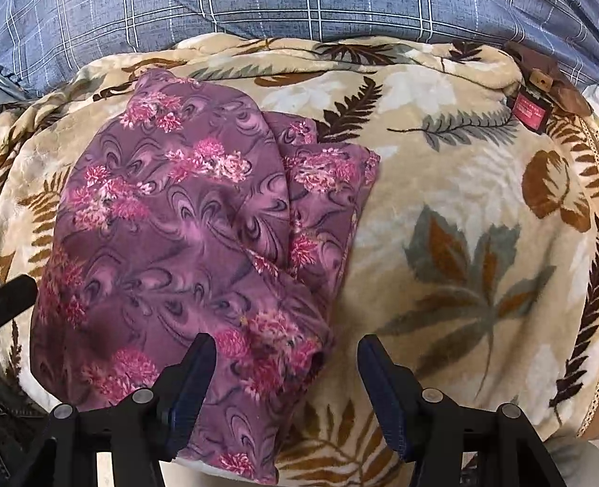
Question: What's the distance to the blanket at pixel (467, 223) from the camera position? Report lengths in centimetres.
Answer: 21.4cm

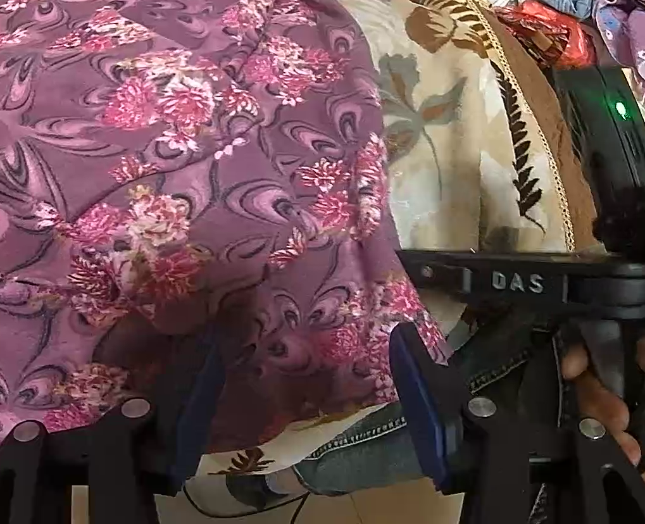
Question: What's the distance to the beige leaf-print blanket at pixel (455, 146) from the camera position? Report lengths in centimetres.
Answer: 27.5cm

